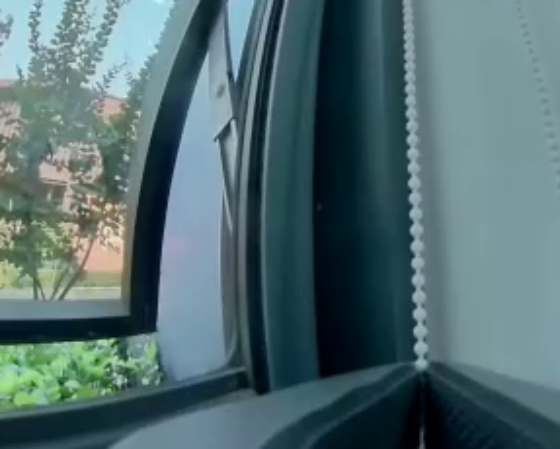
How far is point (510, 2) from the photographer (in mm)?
120

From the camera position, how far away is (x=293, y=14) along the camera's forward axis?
160 millimetres

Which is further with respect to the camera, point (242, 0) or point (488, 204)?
point (242, 0)

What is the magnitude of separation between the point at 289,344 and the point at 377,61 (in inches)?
6.46

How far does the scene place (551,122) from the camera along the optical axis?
0.334ft

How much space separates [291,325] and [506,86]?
175 mm

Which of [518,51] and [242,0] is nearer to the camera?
[518,51]

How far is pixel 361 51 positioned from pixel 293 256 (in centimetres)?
13.2

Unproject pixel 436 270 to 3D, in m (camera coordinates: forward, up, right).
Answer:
(0.150, -0.027, 0.086)

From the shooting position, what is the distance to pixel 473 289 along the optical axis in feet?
0.432

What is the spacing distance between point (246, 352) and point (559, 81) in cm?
21.7

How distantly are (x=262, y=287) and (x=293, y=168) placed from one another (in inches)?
2.36

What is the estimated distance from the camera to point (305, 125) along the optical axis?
161mm

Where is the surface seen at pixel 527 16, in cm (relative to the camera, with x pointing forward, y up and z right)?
(11.1, 13.3, 13.4)

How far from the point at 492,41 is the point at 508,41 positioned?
0.034 ft

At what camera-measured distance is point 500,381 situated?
0.069 meters

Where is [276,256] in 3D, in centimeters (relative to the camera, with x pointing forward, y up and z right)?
(14.2, -1.5, -0.2)

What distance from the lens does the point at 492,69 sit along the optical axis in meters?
0.129

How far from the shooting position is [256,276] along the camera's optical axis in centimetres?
14.5

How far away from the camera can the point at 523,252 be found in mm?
111
